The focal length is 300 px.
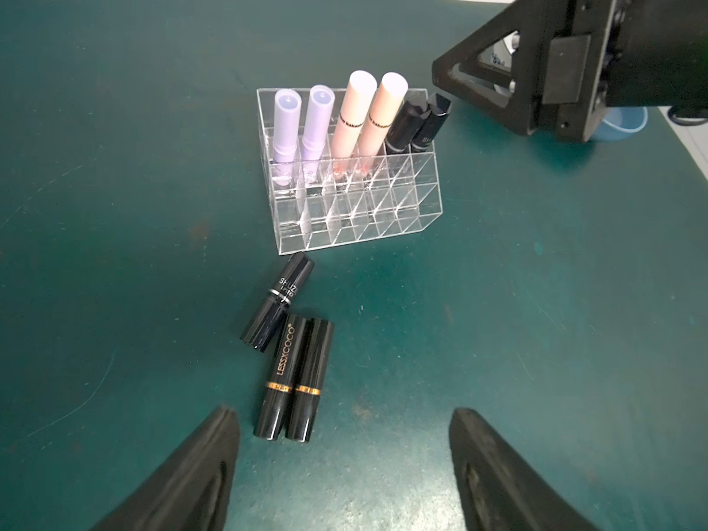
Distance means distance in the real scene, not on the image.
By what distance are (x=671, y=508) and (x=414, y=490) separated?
0.248 m

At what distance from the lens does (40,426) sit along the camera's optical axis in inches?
7.01

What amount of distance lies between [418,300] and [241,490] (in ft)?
0.615

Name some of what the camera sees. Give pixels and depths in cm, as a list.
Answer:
- gold-banded black lipstick (282,368): 21.0 cm
- mat (109,231): 21.9 cm
- end black lipstick (430,131): 20.9 cm
- organizer (361,235): 27.4 cm
- silver-banded black lipstick (277,299): 22.4 cm
- peach tube (350,118): 18.6 cm

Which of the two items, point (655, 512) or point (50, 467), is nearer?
point (50, 467)

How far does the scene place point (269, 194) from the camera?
0.257m

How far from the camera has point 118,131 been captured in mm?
243

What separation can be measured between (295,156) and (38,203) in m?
0.193

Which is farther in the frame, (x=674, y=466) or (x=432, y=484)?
(x=674, y=466)

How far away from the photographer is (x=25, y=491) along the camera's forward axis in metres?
0.169

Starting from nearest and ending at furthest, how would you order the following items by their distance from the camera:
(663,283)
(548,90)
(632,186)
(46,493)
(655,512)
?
(548,90), (46,493), (655,512), (663,283), (632,186)

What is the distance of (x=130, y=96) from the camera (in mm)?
255

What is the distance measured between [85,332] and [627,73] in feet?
1.098

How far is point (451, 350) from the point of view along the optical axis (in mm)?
268

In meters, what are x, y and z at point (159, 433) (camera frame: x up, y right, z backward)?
(-0.103, -0.128, -0.194)

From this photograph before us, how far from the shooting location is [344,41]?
0.345 meters

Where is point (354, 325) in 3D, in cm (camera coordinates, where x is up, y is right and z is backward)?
(-4.6, 0.0, -25.0)

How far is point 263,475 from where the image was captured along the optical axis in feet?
0.666
